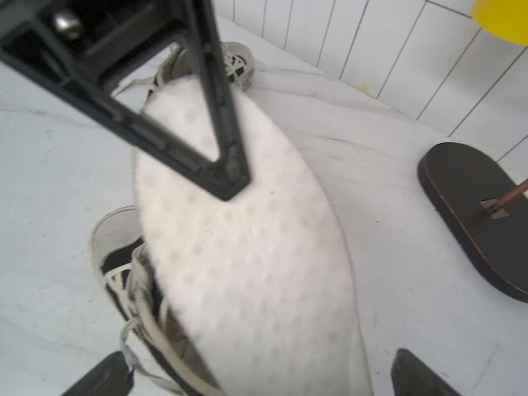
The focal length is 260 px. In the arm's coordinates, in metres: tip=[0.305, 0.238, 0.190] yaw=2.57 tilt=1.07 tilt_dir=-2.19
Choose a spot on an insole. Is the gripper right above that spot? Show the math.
Insole: pixel (250, 257)
Going straight down, the gripper lands at: (257, 368)
Offset right in the image ≈ -0.005 m
Offset up in the image ≈ 0.037 m
Image right, in the arm's axes = (cos(yaw), sin(yaw)) = (cos(2.57), sin(2.57)) = (-0.841, 0.541)
Image up, in the arm's axes = (-sin(yaw), cos(yaw)) = (-0.541, -0.841)
Move = offset right × image right + offset up × image up = -0.005 × (-0.841, 0.541) + 0.037 × (-0.541, -0.841) = (-0.016, -0.034) m
Target = tip + move = (0.305, 0.238) + (-0.016, -0.034) = (0.289, 0.204) m
Distance to move = √((-0.016)² + (-0.034)²) = 0.038 m
Lined up (within 0.02 m)? 0.038 ≥ 0.02, so no
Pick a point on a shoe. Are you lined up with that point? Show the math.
Shoe: pixel (122, 266)
Going straight down, the gripper lands at: (257, 368)
Offset right in the image ≈ -0.112 m
Offset up in the image ≈ 0.085 m
Image right, in the arm's axes = (cos(yaw), sin(yaw)) = (cos(2.57), sin(2.57)) = (-0.841, 0.541)
Image up, in the arm's axes = (-sin(yaw), cos(yaw)) = (-0.541, -0.841)
Move = offset right × image right + offset up × image up = -0.112 × (-0.841, 0.541) + 0.085 × (-0.541, -0.841) = (0.048, -0.132) m
Target = tip + move = (0.305, 0.238) + (0.048, -0.132) = (0.353, 0.106) m
Distance to move = √(0.048² + (-0.132)²) = 0.140 m
Lined up (within 0.02 m)? 0.140 ≥ 0.02, so no
